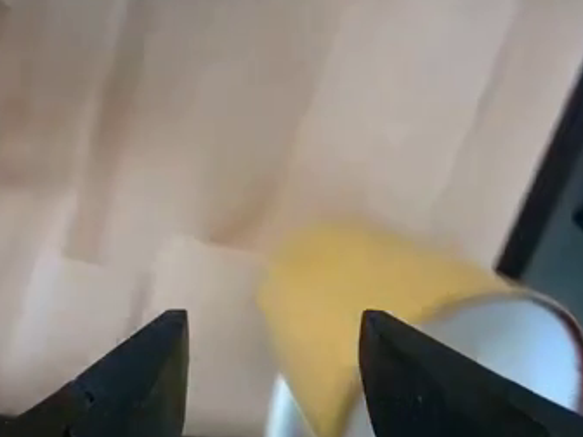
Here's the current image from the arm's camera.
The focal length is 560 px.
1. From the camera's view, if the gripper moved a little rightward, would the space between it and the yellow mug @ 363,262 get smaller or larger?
smaller
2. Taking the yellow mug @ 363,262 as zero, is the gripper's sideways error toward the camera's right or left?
left
